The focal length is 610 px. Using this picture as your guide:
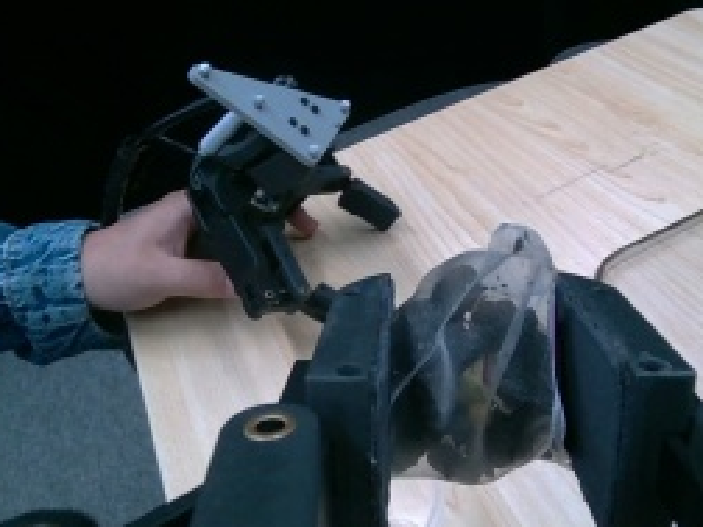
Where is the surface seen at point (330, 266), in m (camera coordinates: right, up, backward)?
(-0.013, -0.002, -0.416)

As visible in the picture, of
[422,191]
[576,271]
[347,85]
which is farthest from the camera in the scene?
[347,85]

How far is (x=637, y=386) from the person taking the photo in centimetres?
6.6

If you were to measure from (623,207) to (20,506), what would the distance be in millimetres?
1151

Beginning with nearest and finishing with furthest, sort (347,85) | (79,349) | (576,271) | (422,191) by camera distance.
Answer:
(576,271)
(79,349)
(422,191)
(347,85)

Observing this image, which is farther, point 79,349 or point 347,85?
point 347,85

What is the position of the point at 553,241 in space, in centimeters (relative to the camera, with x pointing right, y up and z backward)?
(13.3, 1.5, -38.6)

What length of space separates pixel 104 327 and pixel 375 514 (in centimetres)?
36.3

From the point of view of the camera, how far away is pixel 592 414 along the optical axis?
7.6 cm

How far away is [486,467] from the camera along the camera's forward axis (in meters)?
0.085

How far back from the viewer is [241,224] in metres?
0.333

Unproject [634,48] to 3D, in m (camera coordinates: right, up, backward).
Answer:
(0.263, 0.200, -0.540)

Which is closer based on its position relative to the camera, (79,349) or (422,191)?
(79,349)

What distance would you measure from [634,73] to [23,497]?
118.8cm

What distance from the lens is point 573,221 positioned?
1.293 feet

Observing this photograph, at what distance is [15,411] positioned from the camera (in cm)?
128.6

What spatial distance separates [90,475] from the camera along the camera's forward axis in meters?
1.134

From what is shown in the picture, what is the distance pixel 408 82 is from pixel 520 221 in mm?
927

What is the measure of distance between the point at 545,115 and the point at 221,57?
742 millimetres

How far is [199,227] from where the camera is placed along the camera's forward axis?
13.92 inches

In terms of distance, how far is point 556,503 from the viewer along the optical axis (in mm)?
265

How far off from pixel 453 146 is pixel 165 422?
0.971ft

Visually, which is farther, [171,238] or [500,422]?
[171,238]
